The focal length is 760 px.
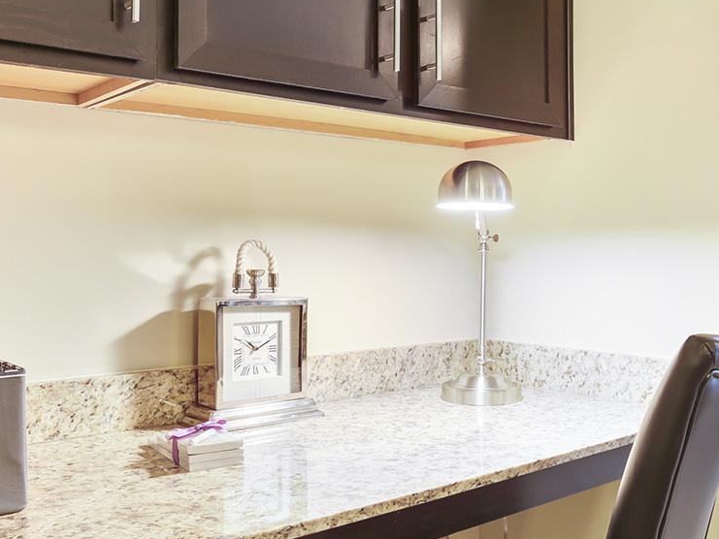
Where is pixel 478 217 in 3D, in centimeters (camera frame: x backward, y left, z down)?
(-188, -30, -13)

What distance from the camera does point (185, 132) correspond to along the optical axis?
1.58 m

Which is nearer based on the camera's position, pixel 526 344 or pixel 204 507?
pixel 204 507

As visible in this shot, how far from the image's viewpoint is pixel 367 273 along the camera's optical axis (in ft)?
6.21

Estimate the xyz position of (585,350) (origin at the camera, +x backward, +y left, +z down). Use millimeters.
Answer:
(-1895, -567, 203)

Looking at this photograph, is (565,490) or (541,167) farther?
(541,167)

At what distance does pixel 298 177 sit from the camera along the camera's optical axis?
1.76 metres

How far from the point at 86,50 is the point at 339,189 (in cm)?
79

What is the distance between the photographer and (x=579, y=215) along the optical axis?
6.28 feet

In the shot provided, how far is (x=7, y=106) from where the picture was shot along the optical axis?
53.6 inches

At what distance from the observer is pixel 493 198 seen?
65.2 inches

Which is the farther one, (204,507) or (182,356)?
(182,356)

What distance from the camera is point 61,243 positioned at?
1419 mm

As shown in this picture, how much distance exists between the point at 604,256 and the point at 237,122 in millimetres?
934

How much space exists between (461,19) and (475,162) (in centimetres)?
30

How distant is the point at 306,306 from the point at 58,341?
1.56 feet

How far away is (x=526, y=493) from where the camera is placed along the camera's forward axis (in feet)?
4.31

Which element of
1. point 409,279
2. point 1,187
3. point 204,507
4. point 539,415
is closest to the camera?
point 204,507

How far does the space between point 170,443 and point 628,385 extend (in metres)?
1.09

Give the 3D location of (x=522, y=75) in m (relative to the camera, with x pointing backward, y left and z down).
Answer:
(-1.74, -0.37, -0.45)

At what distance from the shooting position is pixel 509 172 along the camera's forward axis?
82.1 inches

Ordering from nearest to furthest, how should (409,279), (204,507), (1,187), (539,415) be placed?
(204,507)
(1,187)
(539,415)
(409,279)

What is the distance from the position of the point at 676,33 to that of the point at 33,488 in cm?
157
